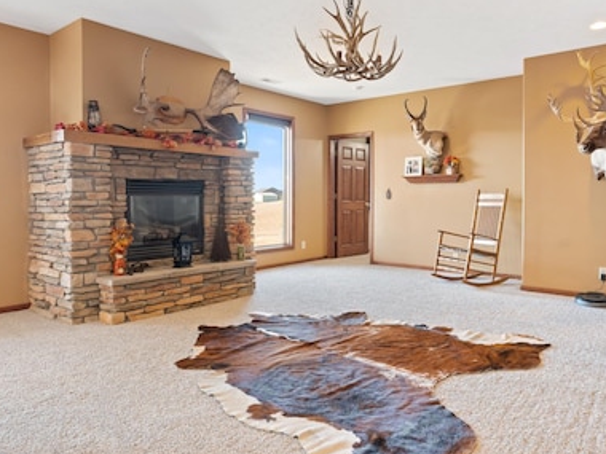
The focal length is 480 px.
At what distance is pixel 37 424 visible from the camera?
2.38m

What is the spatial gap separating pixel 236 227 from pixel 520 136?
143 inches

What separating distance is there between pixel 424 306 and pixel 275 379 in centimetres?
214

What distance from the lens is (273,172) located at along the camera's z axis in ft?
24.1

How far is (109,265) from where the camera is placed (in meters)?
4.39

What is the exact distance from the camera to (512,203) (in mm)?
5788

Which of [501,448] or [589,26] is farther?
[589,26]

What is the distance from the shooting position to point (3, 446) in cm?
218

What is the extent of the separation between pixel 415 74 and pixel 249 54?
2027 mm

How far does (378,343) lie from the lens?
3.36m

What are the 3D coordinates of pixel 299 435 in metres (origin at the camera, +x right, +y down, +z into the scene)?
(-0.01, 0.91, 2.11)

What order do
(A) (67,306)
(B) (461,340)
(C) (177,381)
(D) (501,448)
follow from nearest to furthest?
1. (D) (501,448)
2. (C) (177,381)
3. (B) (461,340)
4. (A) (67,306)

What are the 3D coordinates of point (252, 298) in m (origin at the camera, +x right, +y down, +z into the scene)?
(-0.49, 0.73, 5.03)

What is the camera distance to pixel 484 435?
2012mm

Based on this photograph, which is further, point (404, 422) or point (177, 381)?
point (177, 381)

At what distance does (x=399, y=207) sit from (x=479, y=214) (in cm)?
134

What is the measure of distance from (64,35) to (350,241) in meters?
4.96

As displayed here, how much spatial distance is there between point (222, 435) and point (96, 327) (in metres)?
2.30

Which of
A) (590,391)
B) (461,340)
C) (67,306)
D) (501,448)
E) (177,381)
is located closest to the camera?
(501,448)

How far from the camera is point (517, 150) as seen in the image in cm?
572

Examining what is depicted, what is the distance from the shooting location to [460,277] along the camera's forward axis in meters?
5.76

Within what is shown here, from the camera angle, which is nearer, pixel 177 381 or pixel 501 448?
pixel 501 448

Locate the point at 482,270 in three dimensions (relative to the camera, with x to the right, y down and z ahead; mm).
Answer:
(2387, 569, 6058)
